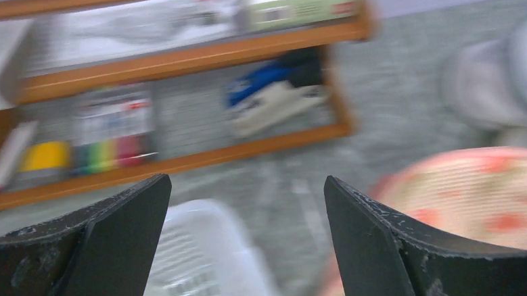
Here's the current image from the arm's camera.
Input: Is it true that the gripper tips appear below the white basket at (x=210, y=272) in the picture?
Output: No.
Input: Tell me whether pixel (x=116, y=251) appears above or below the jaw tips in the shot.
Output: Pixel (x=116, y=251) appears below the jaw tips in the shot.
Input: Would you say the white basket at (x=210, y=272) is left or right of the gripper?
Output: I'm going with left.
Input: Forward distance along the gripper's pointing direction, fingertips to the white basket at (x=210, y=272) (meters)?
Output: Still 0.018 m.
